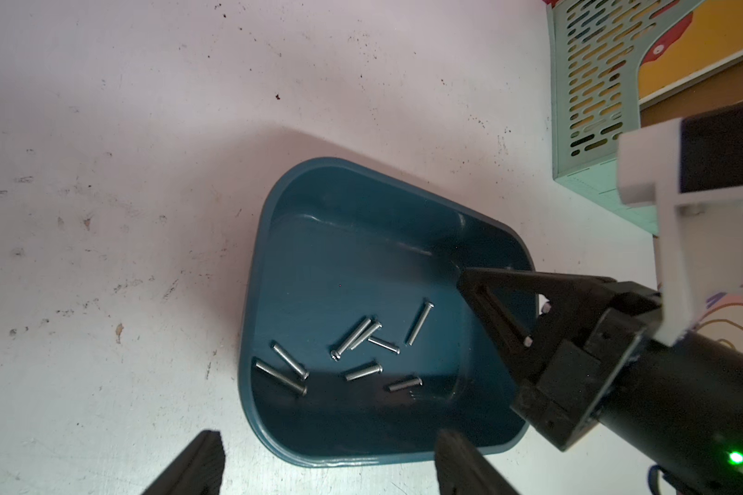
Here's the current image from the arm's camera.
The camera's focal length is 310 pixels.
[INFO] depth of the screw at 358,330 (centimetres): 25.3
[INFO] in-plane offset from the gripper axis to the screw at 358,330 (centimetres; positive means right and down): [+2.6, +6.5]
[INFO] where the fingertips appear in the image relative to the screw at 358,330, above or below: below
